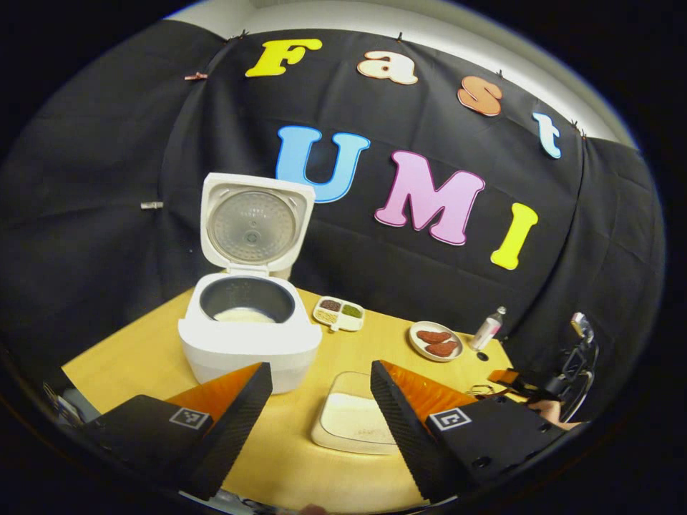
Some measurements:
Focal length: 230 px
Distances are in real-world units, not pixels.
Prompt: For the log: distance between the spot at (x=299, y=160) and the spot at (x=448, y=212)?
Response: 0.564m

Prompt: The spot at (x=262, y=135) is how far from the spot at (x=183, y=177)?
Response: 0.395m

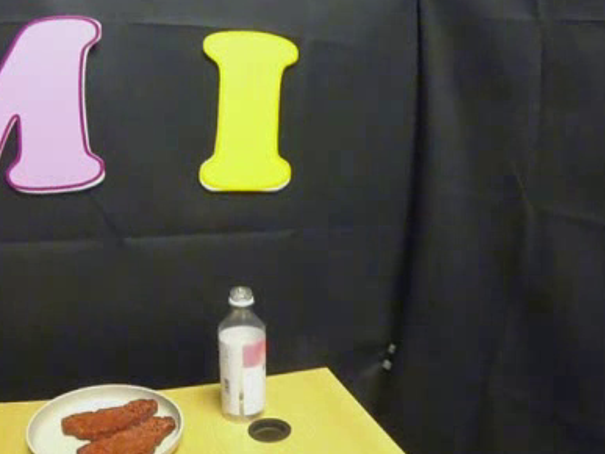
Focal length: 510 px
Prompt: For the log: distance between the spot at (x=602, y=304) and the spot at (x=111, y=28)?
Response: 0.920m

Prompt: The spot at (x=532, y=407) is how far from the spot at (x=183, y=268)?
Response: 0.680m

